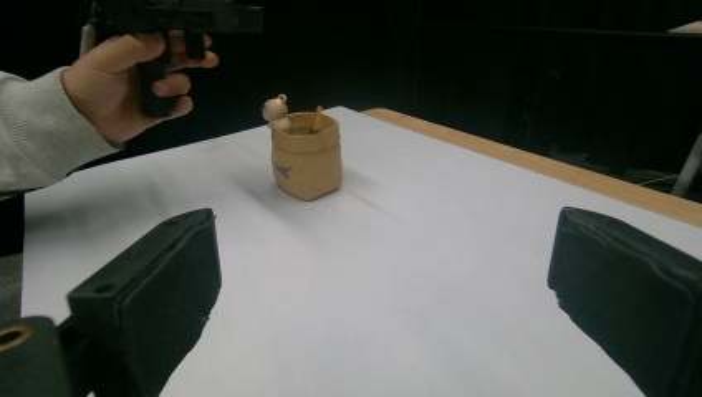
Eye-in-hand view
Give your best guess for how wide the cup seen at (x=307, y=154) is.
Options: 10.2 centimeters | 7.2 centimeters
7.2 centimeters
